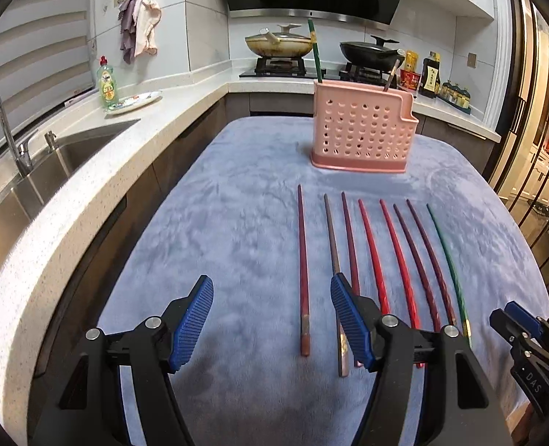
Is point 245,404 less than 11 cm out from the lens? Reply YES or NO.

NO

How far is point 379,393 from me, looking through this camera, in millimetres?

43

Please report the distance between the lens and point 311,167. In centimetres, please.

37.6

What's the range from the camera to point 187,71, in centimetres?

65.5

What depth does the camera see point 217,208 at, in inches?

11.9

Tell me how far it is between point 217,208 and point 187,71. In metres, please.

0.692

